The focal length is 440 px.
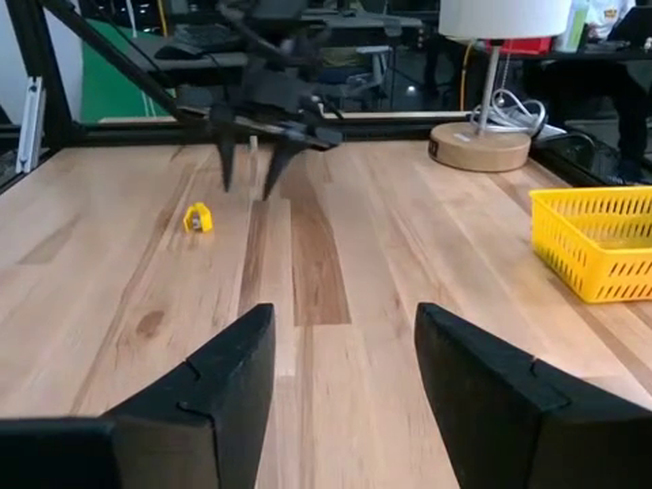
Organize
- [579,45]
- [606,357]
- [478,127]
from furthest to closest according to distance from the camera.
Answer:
[579,45]
[478,127]
[606,357]

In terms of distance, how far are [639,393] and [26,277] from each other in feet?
1.586

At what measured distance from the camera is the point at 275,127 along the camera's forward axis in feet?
1.569

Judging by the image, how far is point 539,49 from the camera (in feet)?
7.627

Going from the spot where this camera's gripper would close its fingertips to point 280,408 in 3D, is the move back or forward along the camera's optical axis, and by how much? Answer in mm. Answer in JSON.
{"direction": "forward", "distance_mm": 158}

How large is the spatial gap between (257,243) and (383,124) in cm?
41.6

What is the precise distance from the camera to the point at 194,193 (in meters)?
0.547

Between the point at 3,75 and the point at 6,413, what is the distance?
3.303 metres

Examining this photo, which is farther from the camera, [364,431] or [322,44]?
[322,44]

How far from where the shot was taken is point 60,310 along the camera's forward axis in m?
0.345

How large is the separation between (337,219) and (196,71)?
0.762 metres

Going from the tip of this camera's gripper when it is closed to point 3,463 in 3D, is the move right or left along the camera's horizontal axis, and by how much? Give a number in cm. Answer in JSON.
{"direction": "left", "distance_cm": 3.3}

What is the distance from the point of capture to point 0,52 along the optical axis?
2655 millimetres

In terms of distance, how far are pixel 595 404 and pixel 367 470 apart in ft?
0.656

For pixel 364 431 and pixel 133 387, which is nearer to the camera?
pixel 364 431

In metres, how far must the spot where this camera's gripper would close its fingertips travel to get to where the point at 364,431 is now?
0.171

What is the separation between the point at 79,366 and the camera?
0.963 ft

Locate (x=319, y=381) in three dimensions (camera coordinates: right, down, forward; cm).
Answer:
(-0.4, 8.9, 28.7)

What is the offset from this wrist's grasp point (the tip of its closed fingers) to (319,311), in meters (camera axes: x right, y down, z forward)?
(-0.012, 0.034, 0.239)

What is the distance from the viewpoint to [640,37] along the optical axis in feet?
8.189

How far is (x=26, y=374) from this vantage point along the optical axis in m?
0.285

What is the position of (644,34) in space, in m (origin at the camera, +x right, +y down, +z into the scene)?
(1.775, -1.172, 2.497)

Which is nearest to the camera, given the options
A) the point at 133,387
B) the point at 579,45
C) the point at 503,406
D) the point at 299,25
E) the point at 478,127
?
the point at 503,406

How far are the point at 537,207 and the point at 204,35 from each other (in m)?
1.160

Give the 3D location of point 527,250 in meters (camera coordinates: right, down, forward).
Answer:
(0.197, 0.006, 0.436)

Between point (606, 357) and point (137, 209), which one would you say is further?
point (137, 209)

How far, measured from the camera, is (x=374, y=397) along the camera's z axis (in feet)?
0.907
